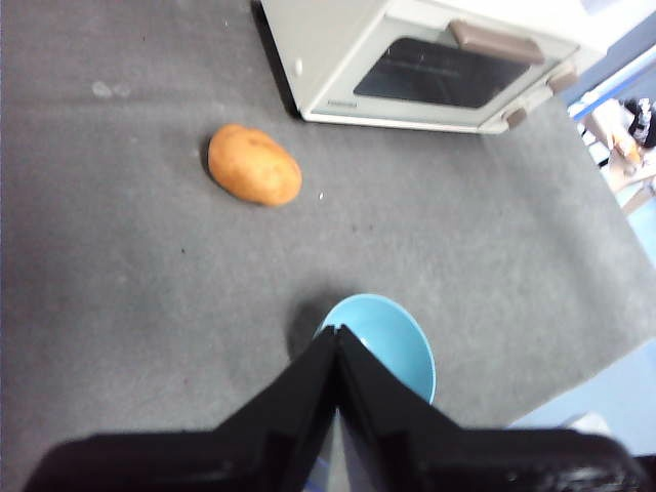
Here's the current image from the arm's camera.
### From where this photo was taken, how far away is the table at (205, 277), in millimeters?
roughly 406mm

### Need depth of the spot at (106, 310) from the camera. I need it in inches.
roughly 14.0in

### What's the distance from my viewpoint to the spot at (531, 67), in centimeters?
roughly 55.7cm

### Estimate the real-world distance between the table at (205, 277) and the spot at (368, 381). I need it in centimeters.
roughly 33.3cm

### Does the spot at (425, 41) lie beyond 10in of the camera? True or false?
true

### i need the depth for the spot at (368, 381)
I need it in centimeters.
roughly 9.5cm

